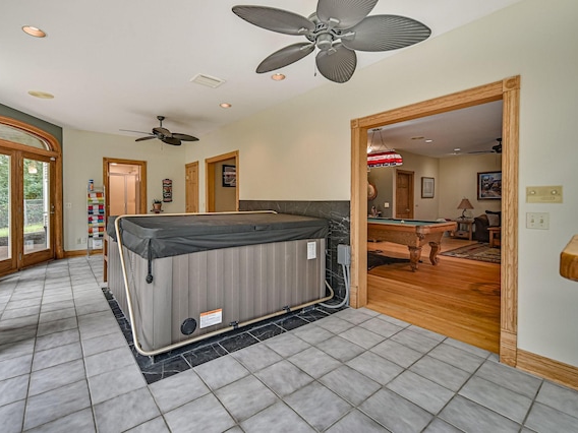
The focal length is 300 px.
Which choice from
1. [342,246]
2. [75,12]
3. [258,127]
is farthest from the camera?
[258,127]

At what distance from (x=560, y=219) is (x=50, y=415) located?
3403 mm

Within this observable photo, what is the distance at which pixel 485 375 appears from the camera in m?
2.11

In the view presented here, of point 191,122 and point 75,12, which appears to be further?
point 191,122

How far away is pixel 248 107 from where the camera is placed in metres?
4.69

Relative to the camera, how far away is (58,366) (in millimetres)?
2121

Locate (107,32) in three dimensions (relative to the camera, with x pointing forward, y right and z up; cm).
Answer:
(258, -161, 164)

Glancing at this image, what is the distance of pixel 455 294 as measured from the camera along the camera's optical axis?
383cm

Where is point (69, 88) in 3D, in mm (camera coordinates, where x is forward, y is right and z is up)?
(3921, -2965, 1727)

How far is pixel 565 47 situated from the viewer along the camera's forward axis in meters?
2.04

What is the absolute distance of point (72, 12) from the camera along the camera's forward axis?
7.57ft

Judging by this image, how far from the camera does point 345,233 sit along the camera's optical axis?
11.5ft

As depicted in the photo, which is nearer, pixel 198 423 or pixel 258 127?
pixel 198 423

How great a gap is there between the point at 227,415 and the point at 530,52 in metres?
3.16

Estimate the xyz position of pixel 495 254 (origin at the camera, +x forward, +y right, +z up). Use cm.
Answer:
(652, 446, -82)

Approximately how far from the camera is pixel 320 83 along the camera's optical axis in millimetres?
3751

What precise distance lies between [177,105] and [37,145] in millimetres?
3076

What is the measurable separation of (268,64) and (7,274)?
5.33 m

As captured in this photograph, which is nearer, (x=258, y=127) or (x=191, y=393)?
(x=191, y=393)

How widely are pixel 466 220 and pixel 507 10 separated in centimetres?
790

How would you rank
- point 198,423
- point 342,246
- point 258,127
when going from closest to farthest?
1. point 198,423
2. point 342,246
3. point 258,127

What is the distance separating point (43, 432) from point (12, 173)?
499 centimetres

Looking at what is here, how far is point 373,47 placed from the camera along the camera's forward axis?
2040 millimetres
